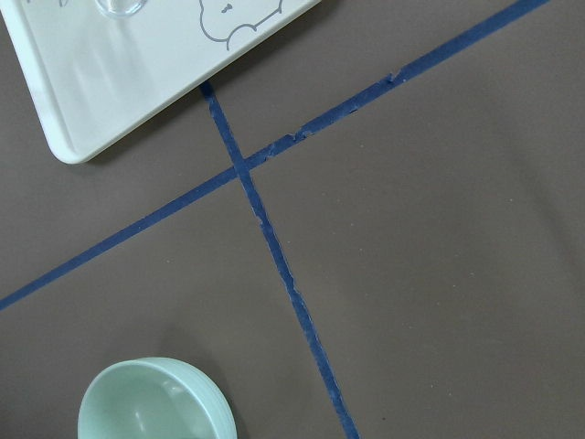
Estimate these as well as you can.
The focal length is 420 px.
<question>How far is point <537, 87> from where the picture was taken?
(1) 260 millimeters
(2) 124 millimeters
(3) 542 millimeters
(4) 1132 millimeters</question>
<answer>(1)</answer>
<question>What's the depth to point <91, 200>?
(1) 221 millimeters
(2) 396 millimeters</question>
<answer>(2)</answer>
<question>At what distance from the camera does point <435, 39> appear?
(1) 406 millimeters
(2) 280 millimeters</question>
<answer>(2)</answer>
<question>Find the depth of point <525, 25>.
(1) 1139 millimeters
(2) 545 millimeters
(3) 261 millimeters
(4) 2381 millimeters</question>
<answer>(3)</answer>
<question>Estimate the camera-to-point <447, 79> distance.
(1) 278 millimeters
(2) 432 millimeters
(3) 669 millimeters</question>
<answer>(1)</answer>
